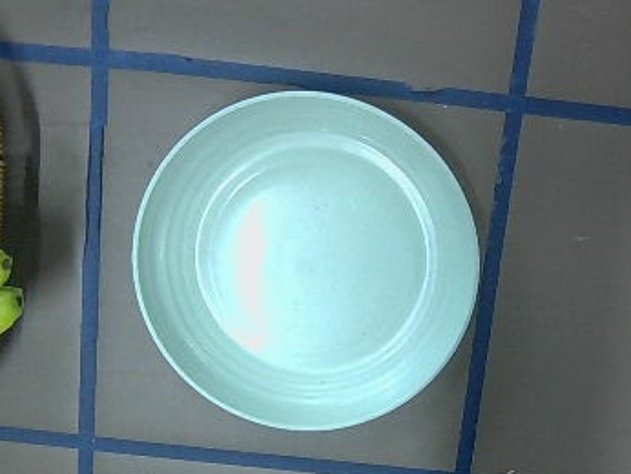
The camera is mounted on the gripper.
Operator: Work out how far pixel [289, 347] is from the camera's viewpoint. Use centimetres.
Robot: 51.3 centimetres from the camera.
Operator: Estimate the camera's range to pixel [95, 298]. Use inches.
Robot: Close to 20.7 inches.
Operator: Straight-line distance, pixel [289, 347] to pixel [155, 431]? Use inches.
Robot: That's roughly 4.1 inches.
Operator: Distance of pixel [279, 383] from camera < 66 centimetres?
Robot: Yes.
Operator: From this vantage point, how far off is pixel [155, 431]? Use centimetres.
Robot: It's roughly 53.8 centimetres from the lens.
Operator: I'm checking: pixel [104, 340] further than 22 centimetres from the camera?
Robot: Yes.
